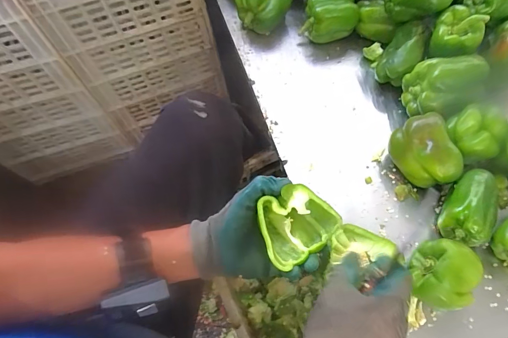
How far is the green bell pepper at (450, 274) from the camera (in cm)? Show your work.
Edges: (409, 270), (483, 270)
Actual size ≈ 9.7 cm
Apparent size = 483 - 409 = 74 px
Focal length ≈ 350 px
Depth = focal length · actual size / apparent size = 350 · 9.7 / 74 = 45.9 cm
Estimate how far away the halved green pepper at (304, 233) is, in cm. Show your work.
Edges: (271, 262), (337, 213)
Actual size ≈ 10.7 cm
Apparent size = √((337 - 271)² + (262 - 213)²) = 82 px
Depth = focal length · actual size / apparent size = 350 · 10.7 / 82 = 45.7 cm
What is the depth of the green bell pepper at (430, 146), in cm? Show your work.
Edges: (409, 118), (442, 185)
Actual size ≈ 11.1 cm
Apparent size = √((442 - 409)² + (185 - 118)²) = 75 px
Depth = focal length · actual size / apparent size = 350 · 11.1 / 75 = 51.8 cm
